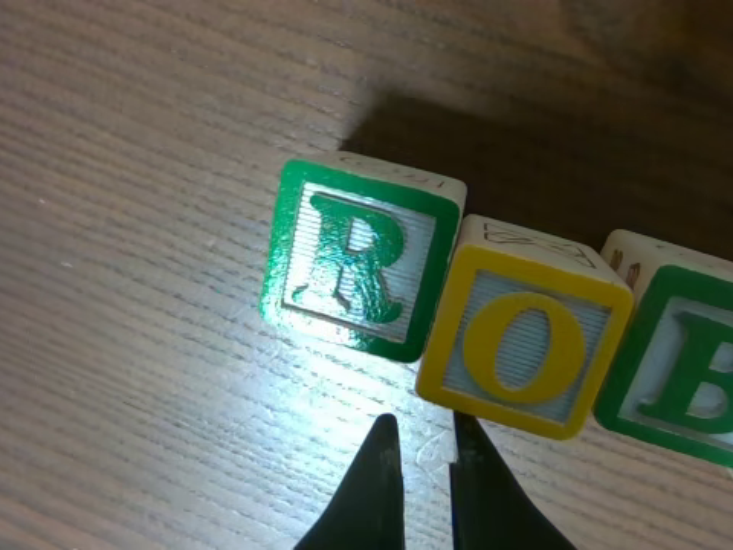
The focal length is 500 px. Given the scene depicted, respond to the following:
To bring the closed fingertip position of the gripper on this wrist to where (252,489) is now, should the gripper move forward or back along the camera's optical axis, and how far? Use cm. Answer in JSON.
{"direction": "forward", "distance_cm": 4.5}

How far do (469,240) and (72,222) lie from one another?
0.336 ft

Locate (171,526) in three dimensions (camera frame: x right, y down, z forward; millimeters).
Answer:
(-56, 73, 149)

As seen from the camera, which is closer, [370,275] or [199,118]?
[370,275]

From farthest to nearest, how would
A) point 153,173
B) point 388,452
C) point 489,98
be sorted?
1. point 153,173
2. point 489,98
3. point 388,452

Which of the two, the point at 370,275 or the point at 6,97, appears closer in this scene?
the point at 370,275

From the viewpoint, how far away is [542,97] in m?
0.096

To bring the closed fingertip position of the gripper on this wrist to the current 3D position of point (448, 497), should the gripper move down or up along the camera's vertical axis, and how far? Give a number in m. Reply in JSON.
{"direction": "down", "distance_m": 0.023}

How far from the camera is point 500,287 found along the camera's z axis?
0.078m

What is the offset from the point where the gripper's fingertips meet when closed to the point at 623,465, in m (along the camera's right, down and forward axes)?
(0.053, 0.011, 0.019)

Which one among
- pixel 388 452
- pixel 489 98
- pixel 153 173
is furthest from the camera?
pixel 153 173

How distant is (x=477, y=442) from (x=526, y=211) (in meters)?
0.050

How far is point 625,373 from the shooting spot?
77 millimetres

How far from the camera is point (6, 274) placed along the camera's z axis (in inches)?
5.41

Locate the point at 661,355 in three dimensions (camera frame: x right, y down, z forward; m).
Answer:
(0.047, 0.013, 0.075)

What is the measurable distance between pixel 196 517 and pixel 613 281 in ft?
0.433

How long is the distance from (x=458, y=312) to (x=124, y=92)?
0.092 metres

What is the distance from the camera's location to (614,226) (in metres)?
0.100

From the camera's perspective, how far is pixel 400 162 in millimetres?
107

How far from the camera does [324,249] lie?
83 mm

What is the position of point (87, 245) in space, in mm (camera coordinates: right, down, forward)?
(-69, -7, 130)

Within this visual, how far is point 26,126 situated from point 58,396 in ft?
0.238

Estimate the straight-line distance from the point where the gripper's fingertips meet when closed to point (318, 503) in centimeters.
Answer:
5.4

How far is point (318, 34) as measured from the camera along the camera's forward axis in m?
0.103

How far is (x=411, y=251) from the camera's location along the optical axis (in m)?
0.080

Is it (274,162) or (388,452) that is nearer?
(388,452)
